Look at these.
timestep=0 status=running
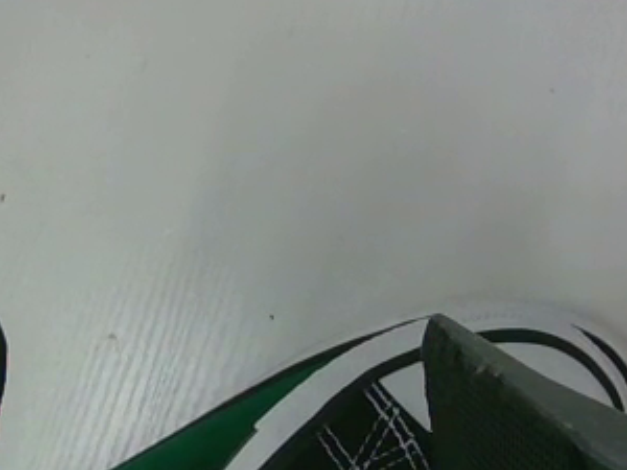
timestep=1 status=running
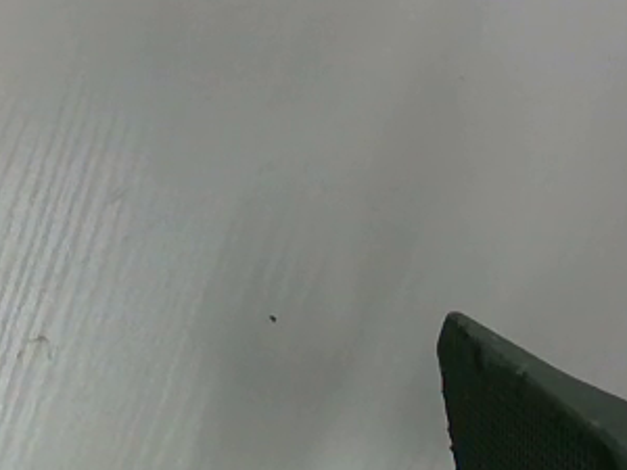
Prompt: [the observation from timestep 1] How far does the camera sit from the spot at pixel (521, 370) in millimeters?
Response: 117

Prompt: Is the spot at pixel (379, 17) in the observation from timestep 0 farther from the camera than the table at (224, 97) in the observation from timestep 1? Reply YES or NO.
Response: YES

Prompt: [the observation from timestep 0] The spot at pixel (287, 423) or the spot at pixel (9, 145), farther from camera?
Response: spot at pixel (9, 145)

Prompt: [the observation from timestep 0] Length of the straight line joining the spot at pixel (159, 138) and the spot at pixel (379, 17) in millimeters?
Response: 107

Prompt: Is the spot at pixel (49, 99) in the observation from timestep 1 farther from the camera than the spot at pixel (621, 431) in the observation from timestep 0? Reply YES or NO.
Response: YES

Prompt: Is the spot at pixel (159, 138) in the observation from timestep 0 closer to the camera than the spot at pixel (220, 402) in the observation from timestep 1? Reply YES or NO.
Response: NO

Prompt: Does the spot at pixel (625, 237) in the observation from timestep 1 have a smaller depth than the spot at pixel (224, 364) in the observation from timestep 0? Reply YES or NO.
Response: YES

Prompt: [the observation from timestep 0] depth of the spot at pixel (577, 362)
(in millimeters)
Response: 234

